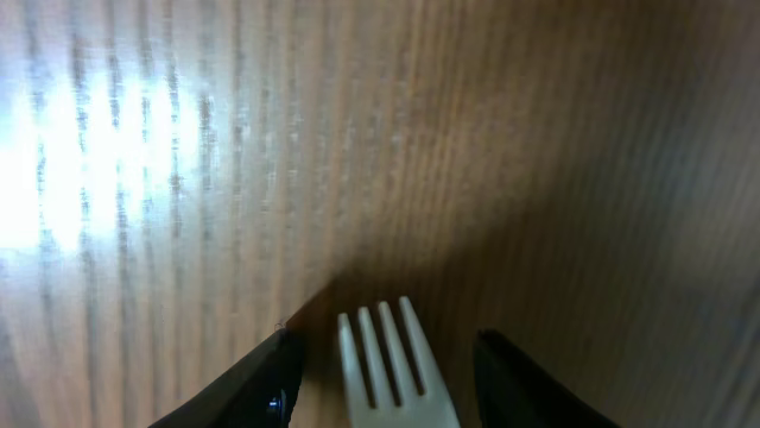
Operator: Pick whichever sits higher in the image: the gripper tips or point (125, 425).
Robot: the gripper tips
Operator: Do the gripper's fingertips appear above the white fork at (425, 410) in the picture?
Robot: yes
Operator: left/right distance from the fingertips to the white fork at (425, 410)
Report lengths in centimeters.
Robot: 1.1 to the right
